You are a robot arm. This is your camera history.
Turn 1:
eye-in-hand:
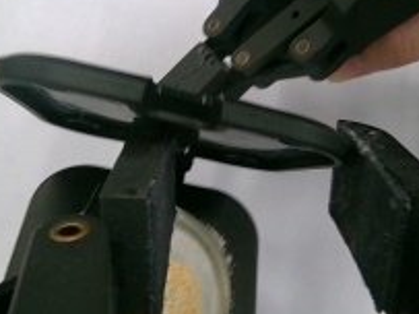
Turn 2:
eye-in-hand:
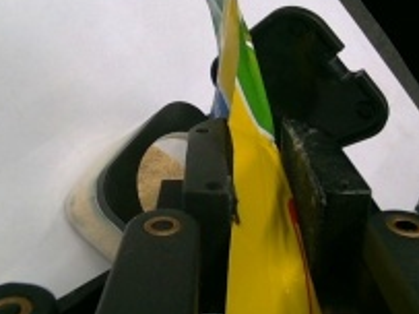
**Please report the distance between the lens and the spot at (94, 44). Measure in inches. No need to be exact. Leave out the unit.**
12

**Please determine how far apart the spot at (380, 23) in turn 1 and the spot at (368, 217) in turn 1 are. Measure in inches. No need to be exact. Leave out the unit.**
3

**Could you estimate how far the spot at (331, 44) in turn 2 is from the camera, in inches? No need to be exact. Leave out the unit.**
7

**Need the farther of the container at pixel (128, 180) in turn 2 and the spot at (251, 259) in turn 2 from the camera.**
container at pixel (128, 180) in turn 2

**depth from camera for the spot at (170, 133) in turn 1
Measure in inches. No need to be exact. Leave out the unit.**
4

